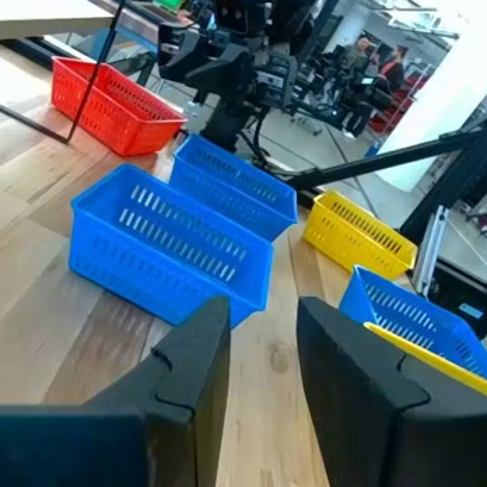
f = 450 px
From the camera's own point of view, is the yellow basket at column 356, row 240 toward its left or right?
Answer: Right
If the image were cropped to keep only x >= width / 2, would the yellow basket at column 356, row 240 be cut out?
Answer: No
To look directly at the red basket at column 129, row 118, should a person sharing the camera's viewpoint turn left or right?
Answer: Left
